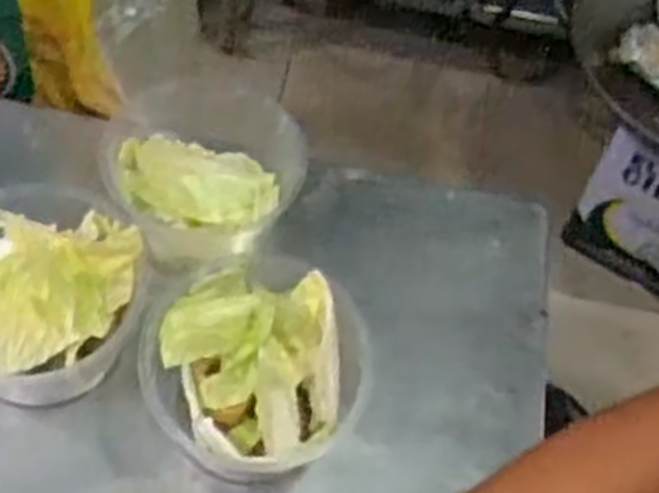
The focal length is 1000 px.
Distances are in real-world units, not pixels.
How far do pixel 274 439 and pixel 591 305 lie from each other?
3.824 ft

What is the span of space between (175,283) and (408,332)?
0.176m

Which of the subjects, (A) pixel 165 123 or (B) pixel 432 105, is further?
(B) pixel 432 105

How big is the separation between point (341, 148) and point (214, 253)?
123.0 centimetres

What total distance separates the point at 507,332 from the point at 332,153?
1194 millimetres

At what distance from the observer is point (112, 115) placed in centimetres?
80.9

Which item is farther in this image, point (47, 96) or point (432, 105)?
point (432, 105)

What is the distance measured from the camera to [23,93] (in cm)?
83.3

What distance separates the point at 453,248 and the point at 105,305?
29.1 centimetres

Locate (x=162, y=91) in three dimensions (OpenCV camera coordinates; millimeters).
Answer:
(-128, -118, 758)

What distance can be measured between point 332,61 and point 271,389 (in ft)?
4.059

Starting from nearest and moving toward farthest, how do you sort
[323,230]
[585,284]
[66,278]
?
[66,278] < [323,230] < [585,284]

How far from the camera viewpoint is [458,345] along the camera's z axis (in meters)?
0.746

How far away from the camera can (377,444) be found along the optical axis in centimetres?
70.2

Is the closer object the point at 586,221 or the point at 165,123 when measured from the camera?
the point at 165,123

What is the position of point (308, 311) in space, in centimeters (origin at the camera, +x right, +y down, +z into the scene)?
(-1.4, 4.3, 66.5)

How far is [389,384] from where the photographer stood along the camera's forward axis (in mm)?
721

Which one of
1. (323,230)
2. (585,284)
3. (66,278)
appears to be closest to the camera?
(66,278)

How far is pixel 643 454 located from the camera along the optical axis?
0.441m

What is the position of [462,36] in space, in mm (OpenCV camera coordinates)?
(239, -378, 1795)

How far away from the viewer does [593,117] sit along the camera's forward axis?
6.227 ft

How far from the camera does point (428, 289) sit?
77.3 cm

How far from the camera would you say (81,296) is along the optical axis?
63.5cm
